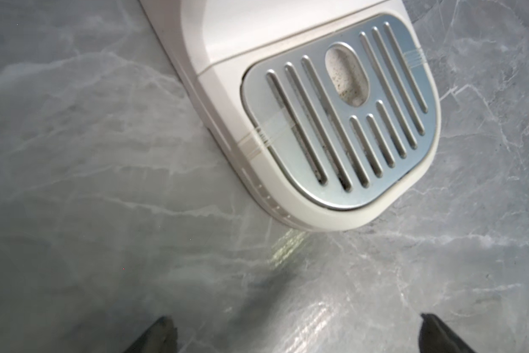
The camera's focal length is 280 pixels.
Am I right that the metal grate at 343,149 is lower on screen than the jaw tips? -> No
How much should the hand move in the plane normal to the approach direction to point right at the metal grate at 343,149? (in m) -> Right: 0.020 m, up: 0.037 m
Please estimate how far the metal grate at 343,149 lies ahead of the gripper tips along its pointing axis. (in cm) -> 5.6 cm
